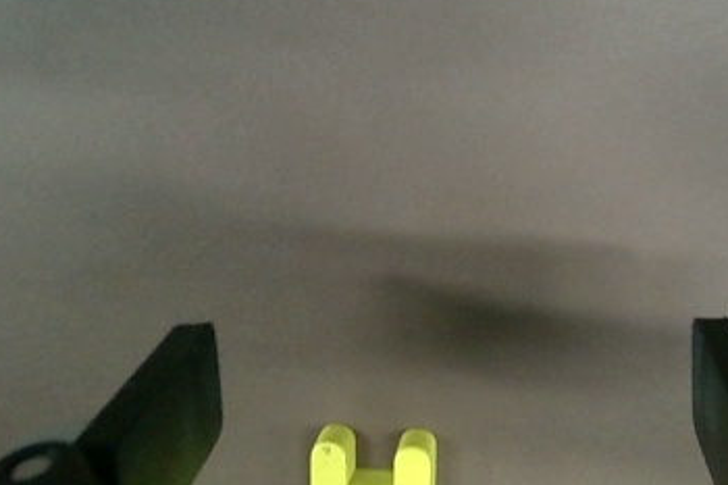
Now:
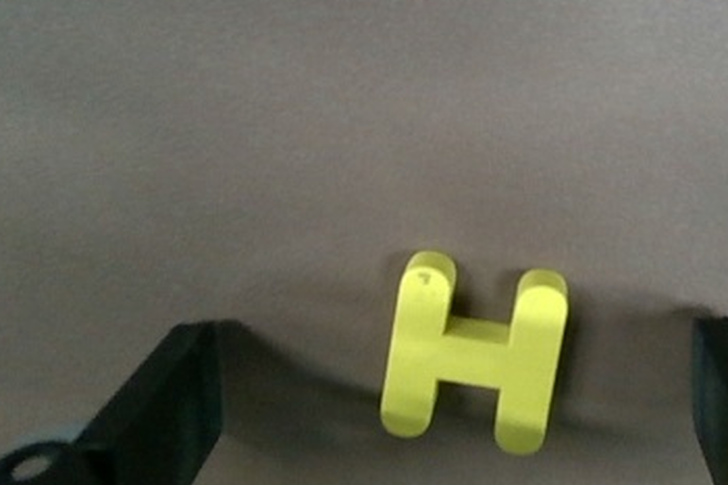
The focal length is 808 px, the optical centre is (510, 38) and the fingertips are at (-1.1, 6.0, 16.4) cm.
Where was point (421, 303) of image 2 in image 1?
[327, 468]
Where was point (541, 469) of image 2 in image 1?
out of view
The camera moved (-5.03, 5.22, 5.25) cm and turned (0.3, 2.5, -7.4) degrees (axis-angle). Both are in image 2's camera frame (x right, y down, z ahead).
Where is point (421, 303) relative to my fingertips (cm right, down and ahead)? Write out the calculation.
Same point in image 1: (327, 468)
Lens distortion: small
With the camera's turn undone = (327, 468) rotated by (-0.3, -2.5, 7.4) degrees = (234, 449)
Parallax in x = 234 - 421 = -187 px
Pixels from centre = 234 - 510 = -276 px
Depth = (focal length * move right - pixels from centre * move ahead) / parallax = (808 * (-5.03) - (-276) * 5.25) / (-187) = (-4064.24 - (-1449)) / (-187) = -2615.24 / (-187) = 14.0 cm
Right of the camera = (x - centre x) * depth / focal length = (421 - 510) * 14.0 / 808 = -1.5 cm
Down from the camera = (y - centre y) * depth / focal length = (303 - 38) * 14.0 / 808 = 4.6 cm
From the fingertips = (right, down, depth) - fingertips = (-1.5, 4.6, 14.0) - (-1.1, 6.0, 16.4) = (-0.4, -1.4, -2.4) cm
Would the fingertips close on that exact spot? maybe
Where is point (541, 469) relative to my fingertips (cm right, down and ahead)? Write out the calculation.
Same point in image 1: out of view, so can't triangulate
Estimated depth ≈ 14.9 cm
Right of the camera = (x - centre x) * depth / focal length = (541 - 510) * 14.9 / 808 = 0.6 cm
Down from the camera = (y - centre y) * depth / focal length = (469 - 38) * 14.9 / 808 = 7.9 cm
From the fingertips = (right, down, depth) - fingertips = (0.6, 7.9, 14.9) - (-1.1, 6.0, 16.4) = (1.7, 1.9, -1.5) cm
Would the fingertips close on that exact spot? no
